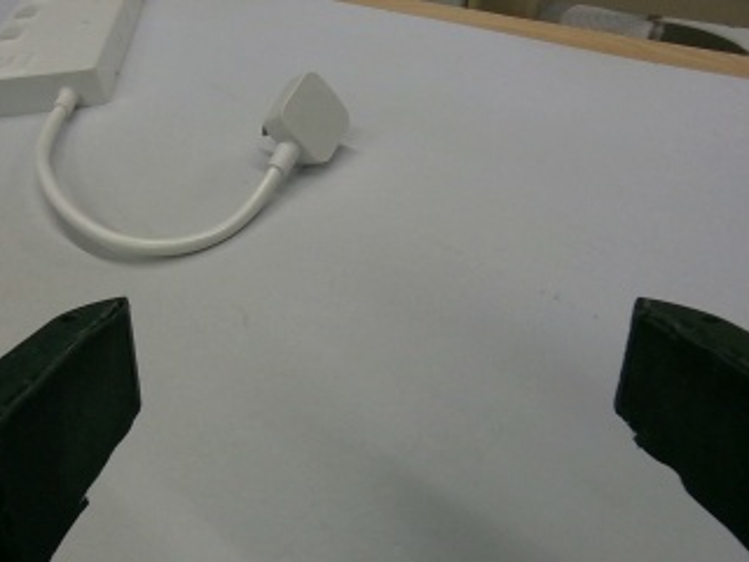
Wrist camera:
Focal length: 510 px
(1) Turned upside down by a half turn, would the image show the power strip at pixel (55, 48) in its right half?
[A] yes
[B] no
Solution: [A]
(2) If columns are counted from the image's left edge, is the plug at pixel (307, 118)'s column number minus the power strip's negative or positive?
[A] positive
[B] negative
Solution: [A]
